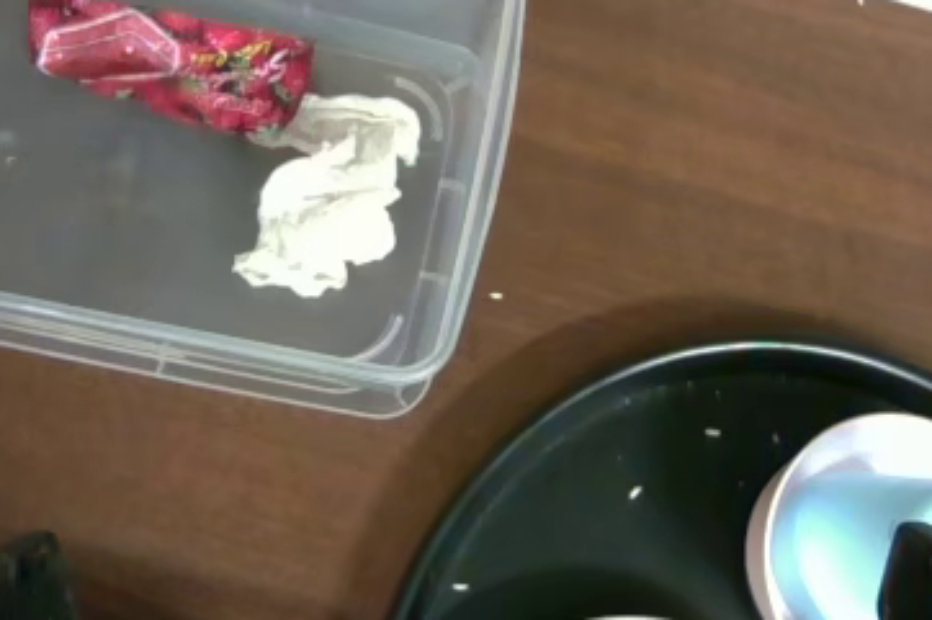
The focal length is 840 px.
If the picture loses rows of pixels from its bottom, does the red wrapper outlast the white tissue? yes
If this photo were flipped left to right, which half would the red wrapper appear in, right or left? right
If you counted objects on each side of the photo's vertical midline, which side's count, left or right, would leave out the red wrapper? right
